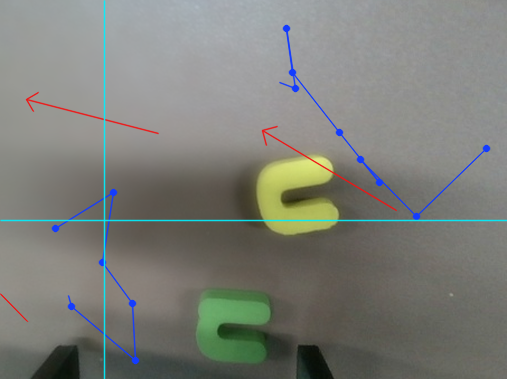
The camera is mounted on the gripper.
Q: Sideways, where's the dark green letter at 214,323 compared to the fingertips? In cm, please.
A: The side offset from the fingertips to the dark green letter at 214,323 works out to 1.0 cm right.
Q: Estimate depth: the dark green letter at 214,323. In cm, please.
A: Along the camera's viewing axis, the dark green letter at 214,323 is 14.4 cm out.
